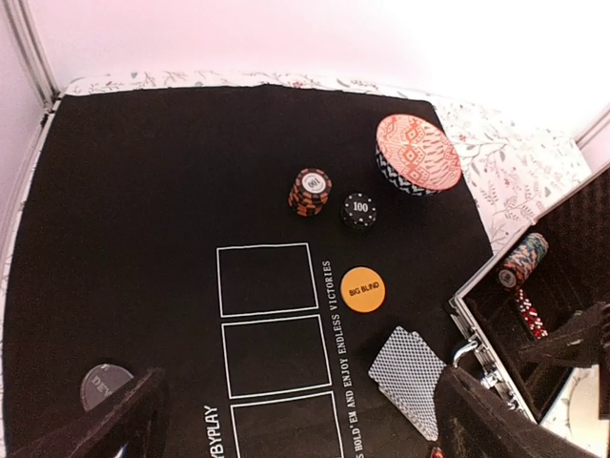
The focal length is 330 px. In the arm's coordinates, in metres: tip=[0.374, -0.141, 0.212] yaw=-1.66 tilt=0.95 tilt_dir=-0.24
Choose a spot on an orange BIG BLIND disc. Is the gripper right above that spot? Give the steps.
Orange BIG BLIND disc: at (363, 288)
Spot straight below the gripper: (258, 386)
Error right in the image ≈ 0.105 m
Error up in the image ≈ 0.100 m
Image right, in the arm's axes = (cos(yaw), sin(yaw)) = (cos(-1.66), sin(-1.66)) = (-0.089, -0.996)
Image up, in the arm's axes = (-sin(yaw), cos(yaw)) = (0.996, -0.089)
Move = error right × image right + error up × image up = 0.105 × (-0.089, -0.996) + 0.100 × (0.996, -0.089) = (0.090, -0.113) m
Goal = tip + move = (0.374, -0.141) + (0.090, -0.113) = (0.464, -0.254) m
Length of the move = √(0.090² + (-0.113)²) = 0.144 m
Lined up (within 0.02 m)? 0.144 ≥ 0.02, so no
